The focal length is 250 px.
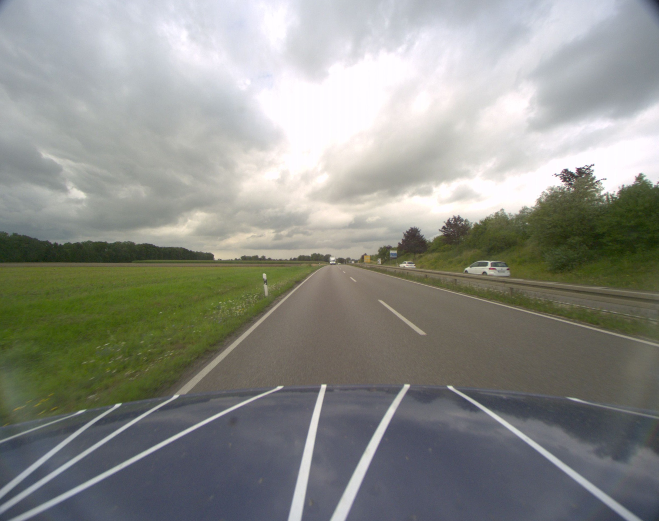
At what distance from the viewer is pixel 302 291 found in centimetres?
1266

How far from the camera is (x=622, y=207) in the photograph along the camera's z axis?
19.2 meters

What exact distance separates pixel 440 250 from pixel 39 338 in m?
68.5

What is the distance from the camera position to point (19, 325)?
532 centimetres

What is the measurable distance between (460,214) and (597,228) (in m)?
27.0

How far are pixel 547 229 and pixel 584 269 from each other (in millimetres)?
5078

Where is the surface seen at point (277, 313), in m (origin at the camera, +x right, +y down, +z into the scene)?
(-1.63, 1.67, 7.62)

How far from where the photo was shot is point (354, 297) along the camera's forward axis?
1051 centimetres

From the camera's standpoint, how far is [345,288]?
13844 mm

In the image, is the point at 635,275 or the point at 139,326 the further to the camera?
the point at 635,275

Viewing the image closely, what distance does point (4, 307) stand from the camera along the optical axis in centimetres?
681

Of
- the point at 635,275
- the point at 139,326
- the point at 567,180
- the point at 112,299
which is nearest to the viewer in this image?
the point at 139,326

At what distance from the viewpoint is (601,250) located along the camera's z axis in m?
21.8

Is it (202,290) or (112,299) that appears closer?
(112,299)

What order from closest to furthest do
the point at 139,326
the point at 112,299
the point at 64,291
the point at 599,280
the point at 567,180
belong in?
the point at 139,326 < the point at 112,299 < the point at 64,291 < the point at 599,280 < the point at 567,180

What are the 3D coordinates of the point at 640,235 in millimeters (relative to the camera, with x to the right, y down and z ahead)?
(22641, -1811, 18489)

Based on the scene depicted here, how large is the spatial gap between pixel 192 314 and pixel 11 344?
409cm

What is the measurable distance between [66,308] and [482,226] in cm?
5629

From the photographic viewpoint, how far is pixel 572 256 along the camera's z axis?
70.4 feet

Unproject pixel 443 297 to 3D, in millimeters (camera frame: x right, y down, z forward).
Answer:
(4680, 1532, 10264)

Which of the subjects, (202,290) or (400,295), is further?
(202,290)

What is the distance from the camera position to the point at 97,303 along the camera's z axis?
742cm

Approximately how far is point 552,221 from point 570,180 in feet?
20.5
